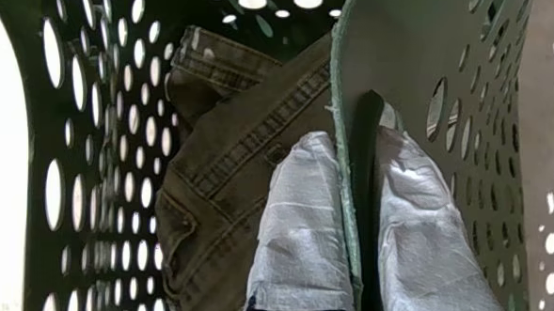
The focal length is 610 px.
Input: What's the distance from my viewpoint to pixel (549,173)? Use inches.
Output: 22.8
Input: farther from camera: pixel (277,7) or pixel (541,69)?
Output: pixel (541,69)
Input: Find the distance between pixel (533,88) and the camera. Use inches.
Output: 22.8
Input: What's the depth of pixel (370,96) in this frame? Use inches.
Output: 4.6
Input: Where along the depth axis is pixel (246,8), counting from the camera? Use inches.
Output: 11.4
Input: What's the distance to pixel (542,152) from the camera position? Use inches.
Output: 22.9
